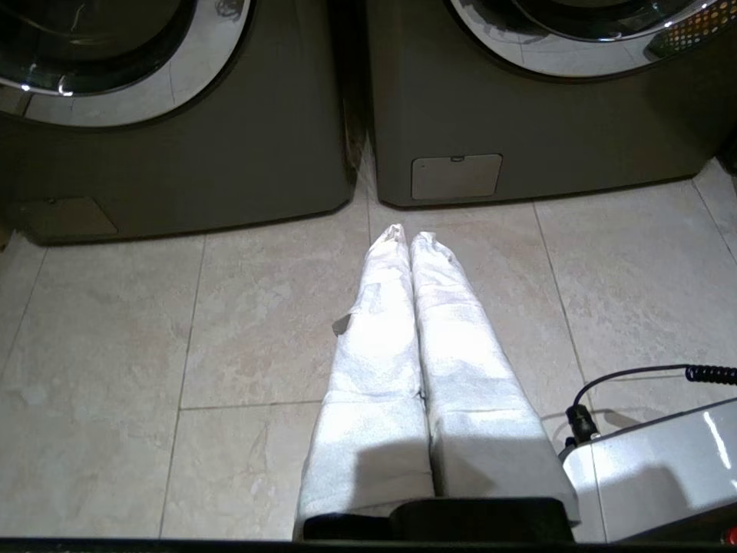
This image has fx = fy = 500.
Seen from the camera, which is farther off, point (158,524) or point (143,283)?

point (143,283)

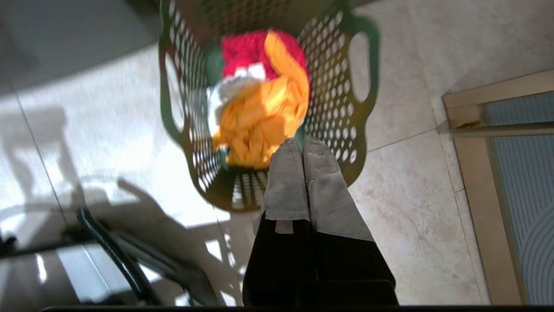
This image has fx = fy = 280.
Seen from the camera, which is farther off, point (460,33) or point (127,125)?

point (460,33)

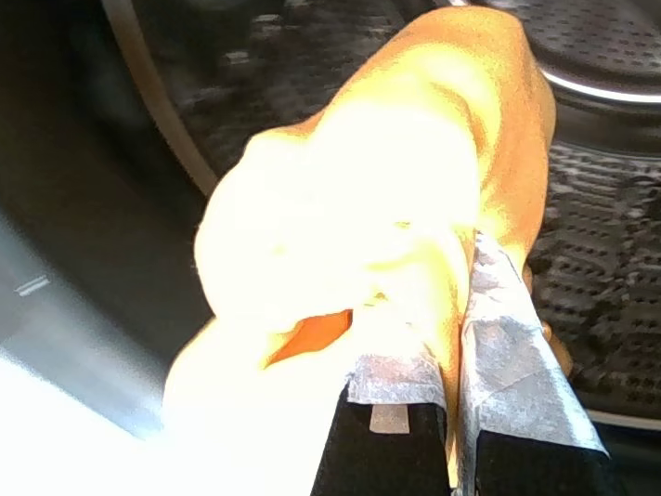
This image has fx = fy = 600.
Seen from the camera, which is farther off, point (94,148) or point (524,3)?

point (524,3)

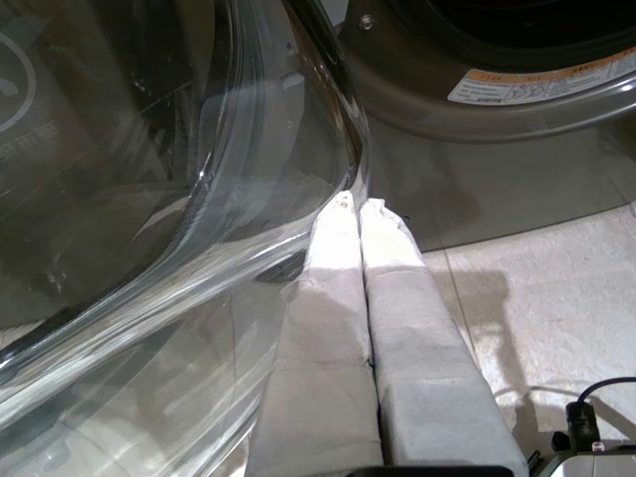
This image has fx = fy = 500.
Seen from the camera, which is farther off, point (624,286) or point (427,89)?

point (624,286)

